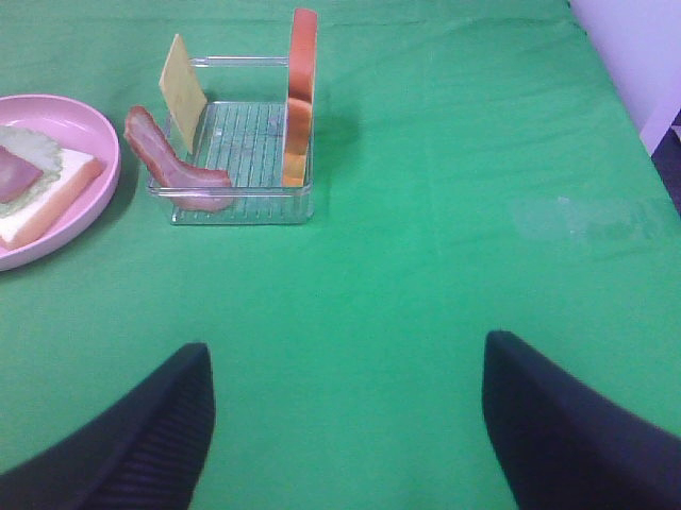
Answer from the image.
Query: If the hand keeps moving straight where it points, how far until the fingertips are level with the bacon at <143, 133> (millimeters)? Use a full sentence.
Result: To be level with the bacon at <143, 133>, the gripper must still advance 326 mm.
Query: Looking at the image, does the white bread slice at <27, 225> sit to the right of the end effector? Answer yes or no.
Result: No.
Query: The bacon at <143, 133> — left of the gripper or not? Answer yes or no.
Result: Yes.
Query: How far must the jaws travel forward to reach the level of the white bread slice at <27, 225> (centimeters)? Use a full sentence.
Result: Depth-wise, along the approach, the white bread slice at <27, 225> lies in front of the fingers by 31.5 cm.
